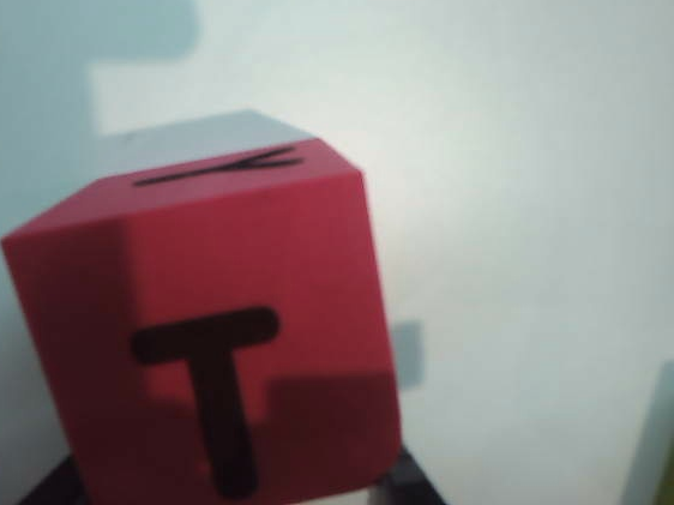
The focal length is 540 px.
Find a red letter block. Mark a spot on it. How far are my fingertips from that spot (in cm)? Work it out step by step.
Where the fingertips would meet: at (247, 436), depth ~ 9.5 cm
Red letter block: at (200, 295), depth ~ 7.1 cm
Forward = object depth - fingertip depth = 7.1 - 9.5 = -2.4 cm
Right of the fingertips ~ -0.4 cm
Down from the fingertips ~ -2.8 cm
Straight-line distance = sqrt(forward**2 + right**2 + down**2) = sqrt((-2.4)**2 + (-0.4)**2 + (-2.8)**2) = 3.7 cm
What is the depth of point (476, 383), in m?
0.144
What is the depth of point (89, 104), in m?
0.117
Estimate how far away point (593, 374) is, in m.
0.147
